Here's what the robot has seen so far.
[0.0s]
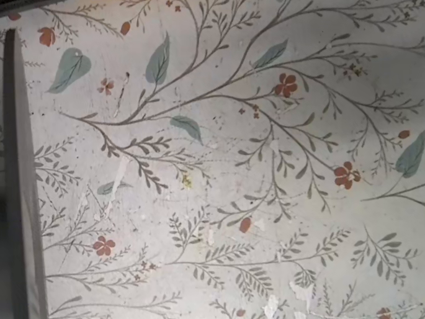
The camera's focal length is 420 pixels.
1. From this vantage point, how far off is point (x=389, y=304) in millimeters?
364 mm.
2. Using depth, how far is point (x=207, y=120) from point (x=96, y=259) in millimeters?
118 mm.
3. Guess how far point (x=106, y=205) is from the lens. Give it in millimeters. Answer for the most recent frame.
280 mm.
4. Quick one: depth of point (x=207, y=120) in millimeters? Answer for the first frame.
306 mm.
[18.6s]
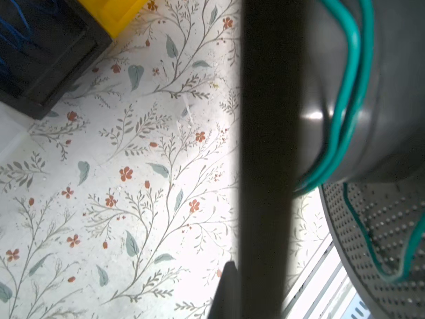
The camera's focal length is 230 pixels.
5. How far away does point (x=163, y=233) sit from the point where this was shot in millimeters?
327 mm.
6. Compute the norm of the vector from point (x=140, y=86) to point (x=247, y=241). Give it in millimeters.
290 mm.
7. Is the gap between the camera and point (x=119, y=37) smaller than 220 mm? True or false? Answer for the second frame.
False.
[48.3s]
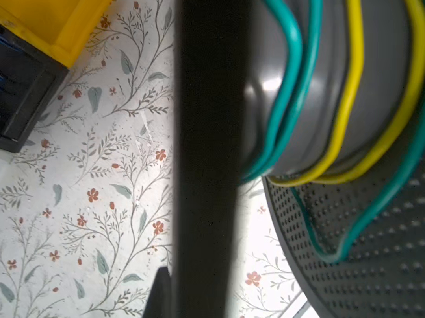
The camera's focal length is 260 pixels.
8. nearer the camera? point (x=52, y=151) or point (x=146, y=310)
Point (x=146, y=310).
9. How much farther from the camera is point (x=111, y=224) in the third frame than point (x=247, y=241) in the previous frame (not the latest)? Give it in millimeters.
264 mm.
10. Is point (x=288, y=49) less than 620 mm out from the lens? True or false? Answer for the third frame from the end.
True.
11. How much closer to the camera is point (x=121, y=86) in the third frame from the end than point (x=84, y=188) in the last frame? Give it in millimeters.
57 mm.
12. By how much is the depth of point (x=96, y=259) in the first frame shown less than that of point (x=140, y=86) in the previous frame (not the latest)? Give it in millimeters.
46 mm.
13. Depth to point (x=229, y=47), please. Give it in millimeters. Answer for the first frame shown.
311 mm.
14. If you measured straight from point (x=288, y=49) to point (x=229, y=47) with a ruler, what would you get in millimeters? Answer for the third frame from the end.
42 mm.
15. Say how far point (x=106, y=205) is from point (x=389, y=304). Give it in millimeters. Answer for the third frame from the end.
225 mm.
